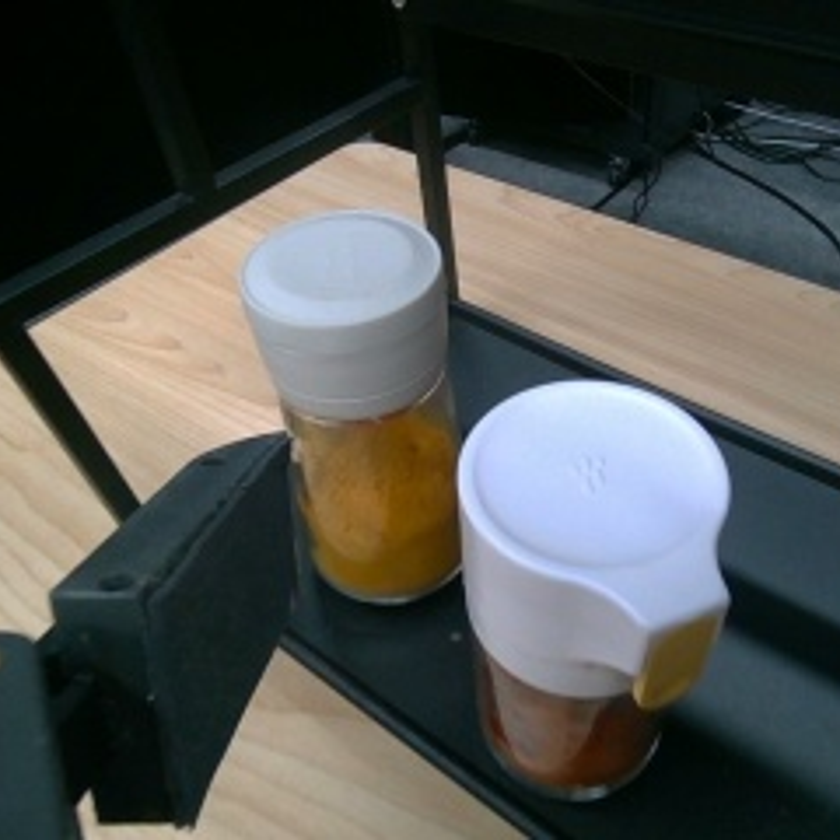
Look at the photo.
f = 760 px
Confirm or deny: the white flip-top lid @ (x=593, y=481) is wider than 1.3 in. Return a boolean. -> True
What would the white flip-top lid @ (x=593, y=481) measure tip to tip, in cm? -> 7.3 cm
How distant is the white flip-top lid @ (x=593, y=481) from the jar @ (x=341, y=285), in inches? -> 3.5 in
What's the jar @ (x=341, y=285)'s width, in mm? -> 50 mm
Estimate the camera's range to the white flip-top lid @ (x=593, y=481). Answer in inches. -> 6.5 in
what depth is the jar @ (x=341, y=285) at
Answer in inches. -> 7.9 in
